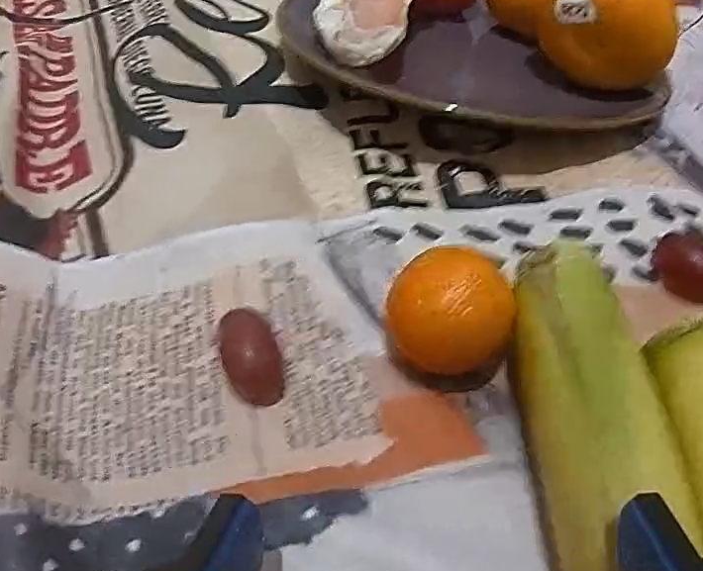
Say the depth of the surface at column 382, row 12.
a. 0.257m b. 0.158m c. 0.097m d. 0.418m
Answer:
a. 0.257m
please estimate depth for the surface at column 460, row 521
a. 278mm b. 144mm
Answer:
b. 144mm
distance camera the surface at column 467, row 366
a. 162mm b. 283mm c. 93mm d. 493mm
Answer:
a. 162mm
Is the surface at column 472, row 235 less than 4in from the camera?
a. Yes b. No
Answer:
b. No
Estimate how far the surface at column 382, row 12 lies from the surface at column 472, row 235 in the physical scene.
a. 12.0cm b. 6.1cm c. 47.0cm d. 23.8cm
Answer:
a. 12.0cm
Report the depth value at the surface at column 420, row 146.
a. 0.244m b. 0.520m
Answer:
a. 0.244m
